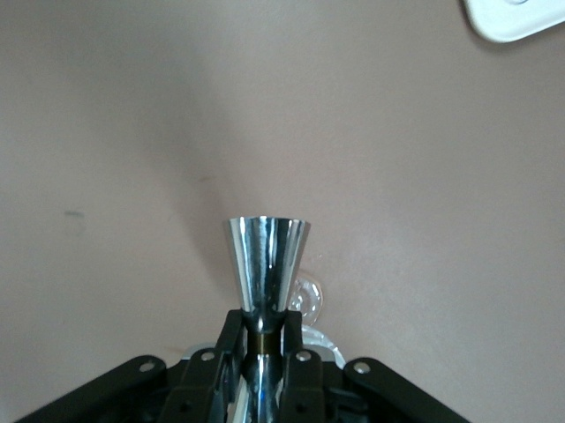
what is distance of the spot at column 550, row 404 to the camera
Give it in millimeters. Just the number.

376

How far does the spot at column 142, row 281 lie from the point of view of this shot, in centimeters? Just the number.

35.6

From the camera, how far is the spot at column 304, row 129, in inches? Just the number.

13.0

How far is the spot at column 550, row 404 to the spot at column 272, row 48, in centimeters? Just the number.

47.9

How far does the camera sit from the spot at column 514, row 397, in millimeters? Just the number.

375

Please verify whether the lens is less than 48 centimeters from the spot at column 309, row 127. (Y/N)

Y

